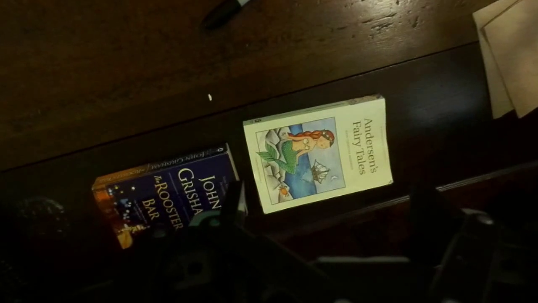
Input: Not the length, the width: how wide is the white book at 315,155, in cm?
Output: roughly 13.4cm
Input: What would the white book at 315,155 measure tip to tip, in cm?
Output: roughly 20.2cm
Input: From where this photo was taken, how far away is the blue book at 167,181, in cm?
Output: roughly 40.7cm
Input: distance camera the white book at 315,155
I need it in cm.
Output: roughly 43.4cm
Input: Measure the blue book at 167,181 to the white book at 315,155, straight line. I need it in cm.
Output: roughly 20.3cm
